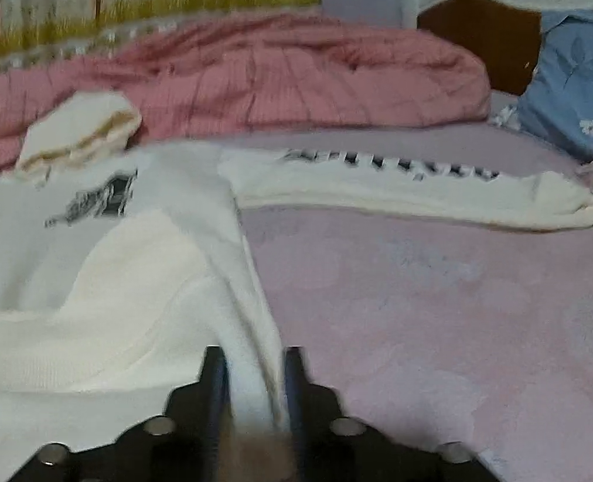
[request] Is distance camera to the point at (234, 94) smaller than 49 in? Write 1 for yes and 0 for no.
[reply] 1
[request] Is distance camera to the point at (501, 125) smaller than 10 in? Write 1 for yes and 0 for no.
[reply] 0
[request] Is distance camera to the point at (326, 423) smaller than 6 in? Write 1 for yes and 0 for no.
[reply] 1
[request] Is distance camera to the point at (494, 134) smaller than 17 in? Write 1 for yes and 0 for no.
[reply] 0
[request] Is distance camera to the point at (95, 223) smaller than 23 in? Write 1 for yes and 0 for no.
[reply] 1
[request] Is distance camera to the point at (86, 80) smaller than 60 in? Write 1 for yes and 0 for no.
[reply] 1
